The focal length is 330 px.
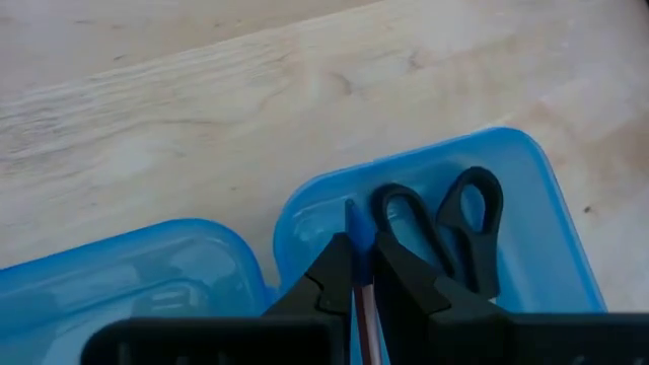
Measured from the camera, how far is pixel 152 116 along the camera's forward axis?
175 millimetres

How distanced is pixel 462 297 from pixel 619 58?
0.443 m

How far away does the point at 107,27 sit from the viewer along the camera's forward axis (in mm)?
177

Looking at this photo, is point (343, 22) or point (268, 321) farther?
point (343, 22)

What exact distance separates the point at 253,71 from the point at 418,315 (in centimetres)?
17.9

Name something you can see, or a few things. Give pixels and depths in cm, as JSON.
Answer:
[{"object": "scissors", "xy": [445, 228], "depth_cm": 19.3}]

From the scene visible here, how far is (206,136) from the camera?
0.182 meters

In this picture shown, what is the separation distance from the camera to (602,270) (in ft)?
0.887

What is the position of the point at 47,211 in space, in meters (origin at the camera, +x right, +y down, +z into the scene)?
(-0.129, 0.012, 0.150)

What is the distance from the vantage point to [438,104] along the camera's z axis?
0.812 ft

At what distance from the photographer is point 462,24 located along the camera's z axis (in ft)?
0.911

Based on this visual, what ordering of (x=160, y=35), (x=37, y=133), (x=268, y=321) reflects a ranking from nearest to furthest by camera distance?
1. (x=268, y=321)
2. (x=37, y=133)
3. (x=160, y=35)

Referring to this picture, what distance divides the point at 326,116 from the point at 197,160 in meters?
0.084

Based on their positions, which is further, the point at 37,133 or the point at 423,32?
the point at 423,32

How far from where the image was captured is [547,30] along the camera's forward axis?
320 mm

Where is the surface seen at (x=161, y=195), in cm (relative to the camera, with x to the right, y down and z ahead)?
(-8.5, 0.5, 16.8)

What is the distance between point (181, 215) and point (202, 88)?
73 mm

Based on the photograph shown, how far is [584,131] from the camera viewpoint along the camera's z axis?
1.000 ft
